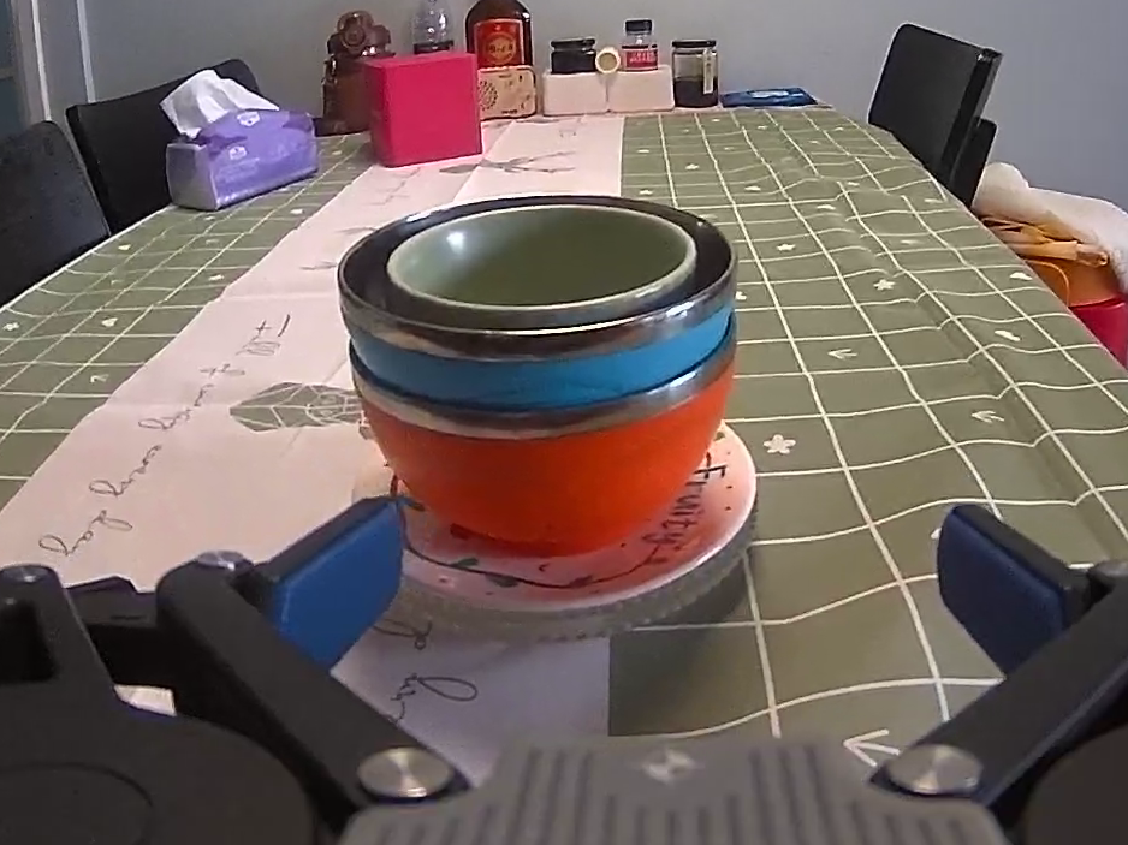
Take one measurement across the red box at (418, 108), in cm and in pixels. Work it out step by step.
True span: about 12.7 cm
Opposite edges: (369, 113), (477, 104)
Span in pixels = sqrt((477 - 369)^2 + (113 - 104)^2) = 108 px
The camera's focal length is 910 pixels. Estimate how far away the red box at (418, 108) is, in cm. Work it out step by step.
Distance from the camera = focal length * true span / span in pixels = 910 * 12.7 / 108 = 107.0 cm
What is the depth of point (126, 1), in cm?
128.5
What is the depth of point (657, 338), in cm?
24.9
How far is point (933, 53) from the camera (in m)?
1.034
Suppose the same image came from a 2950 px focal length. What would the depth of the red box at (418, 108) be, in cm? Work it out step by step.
Distance from the camera = focal length * true span / span in pixels = 2950 * 12.7 / 108 = 346.9 cm
